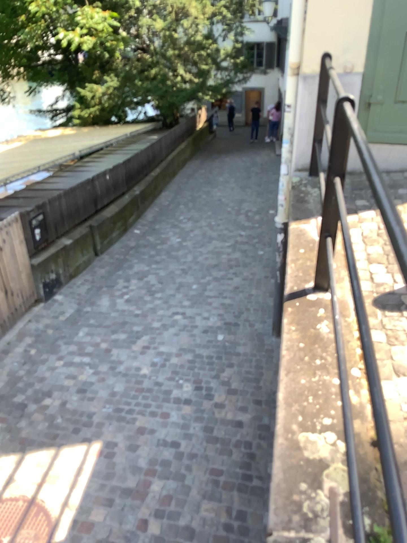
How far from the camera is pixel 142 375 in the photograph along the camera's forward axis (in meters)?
4.41

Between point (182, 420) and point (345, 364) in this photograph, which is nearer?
point (345, 364)

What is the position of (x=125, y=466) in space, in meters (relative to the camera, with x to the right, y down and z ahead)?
(-0.60, 1.49, 3.36)

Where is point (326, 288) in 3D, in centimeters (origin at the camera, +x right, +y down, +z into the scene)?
(64, 10, 234)

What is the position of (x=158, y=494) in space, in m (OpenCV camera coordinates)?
(-0.32, 1.57, 3.12)

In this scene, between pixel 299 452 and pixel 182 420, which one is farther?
pixel 182 420

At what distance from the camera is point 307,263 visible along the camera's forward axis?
254cm

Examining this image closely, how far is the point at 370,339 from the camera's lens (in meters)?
1.88

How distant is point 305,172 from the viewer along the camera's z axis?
389 cm

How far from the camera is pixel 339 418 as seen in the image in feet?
5.29

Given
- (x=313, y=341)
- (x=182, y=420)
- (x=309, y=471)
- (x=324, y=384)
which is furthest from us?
(x=182, y=420)

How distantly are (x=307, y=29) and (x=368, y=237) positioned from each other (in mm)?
1800

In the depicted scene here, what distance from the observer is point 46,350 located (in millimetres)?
4941

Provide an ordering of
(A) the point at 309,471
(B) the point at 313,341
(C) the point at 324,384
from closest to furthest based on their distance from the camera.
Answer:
1. (A) the point at 309,471
2. (C) the point at 324,384
3. (B) the point at 313,341

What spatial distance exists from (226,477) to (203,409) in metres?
0.75

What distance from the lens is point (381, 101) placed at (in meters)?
3.45

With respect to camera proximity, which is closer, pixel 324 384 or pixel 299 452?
pixel 299 452

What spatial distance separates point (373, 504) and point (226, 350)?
3430 mm

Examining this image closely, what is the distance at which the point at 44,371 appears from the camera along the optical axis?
14.9ft

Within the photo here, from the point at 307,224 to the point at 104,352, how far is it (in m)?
2.82

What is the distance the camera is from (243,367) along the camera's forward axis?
4477mm

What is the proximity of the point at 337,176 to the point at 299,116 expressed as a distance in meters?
2.02

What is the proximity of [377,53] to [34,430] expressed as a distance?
4.09 metres
